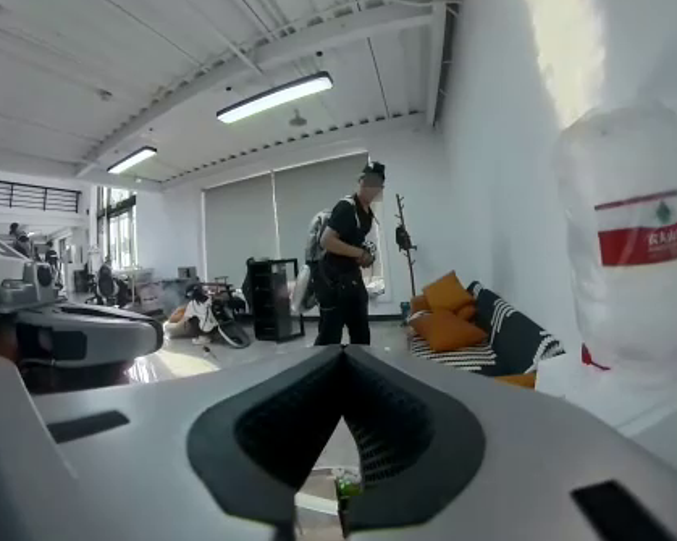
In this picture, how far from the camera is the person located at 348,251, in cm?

I'd say 158.7 cm.

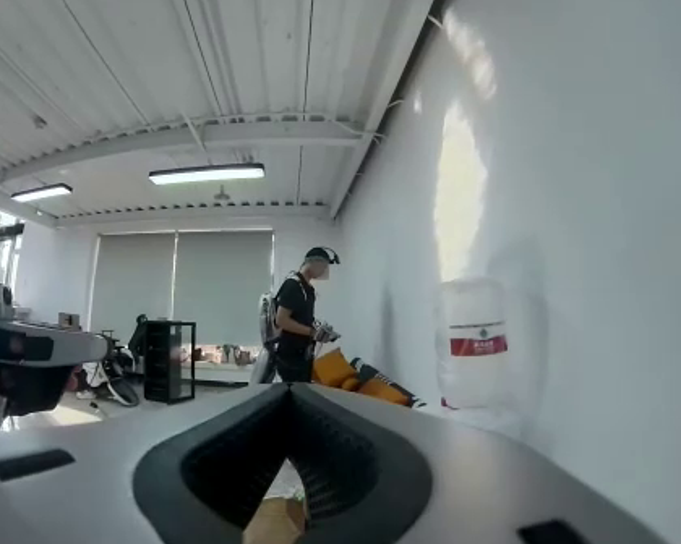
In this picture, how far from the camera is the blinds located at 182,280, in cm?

I'd say 338.6 cm.

